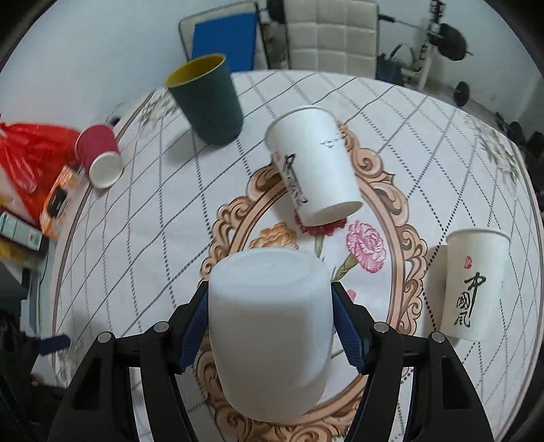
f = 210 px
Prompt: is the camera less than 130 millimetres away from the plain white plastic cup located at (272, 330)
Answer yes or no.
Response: Yes

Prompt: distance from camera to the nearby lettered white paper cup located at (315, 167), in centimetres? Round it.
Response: 18 centimetres

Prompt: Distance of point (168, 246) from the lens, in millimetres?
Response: 248 millimetres

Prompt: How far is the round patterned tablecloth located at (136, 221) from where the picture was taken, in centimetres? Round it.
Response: 27 centimetres

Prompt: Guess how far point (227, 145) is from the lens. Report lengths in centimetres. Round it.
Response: 29 centimetres

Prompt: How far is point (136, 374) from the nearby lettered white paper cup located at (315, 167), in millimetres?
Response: 325 millimetres

